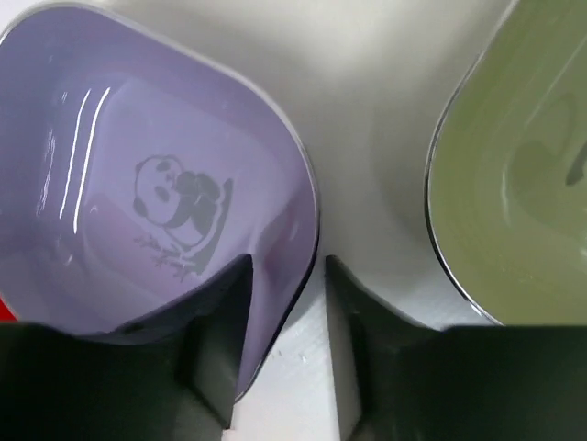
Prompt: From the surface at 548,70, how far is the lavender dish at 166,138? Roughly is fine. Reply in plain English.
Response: As the crow flies, the surface at 548,70 to the lavender dish at 166,138 is 14 cm.

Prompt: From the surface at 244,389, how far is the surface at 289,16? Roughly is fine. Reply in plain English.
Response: As the crow flies, the surface at 244,389 to the surface at 289,16 is 17 cm.

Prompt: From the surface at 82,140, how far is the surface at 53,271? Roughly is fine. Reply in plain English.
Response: As the crow flies, the surface at 82,140 to the surface at 53,271 is 7 cm.

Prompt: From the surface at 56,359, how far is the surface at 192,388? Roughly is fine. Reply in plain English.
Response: As the crow flies, the surface at 56,359 to the surface at 192,388 is 4 cm.

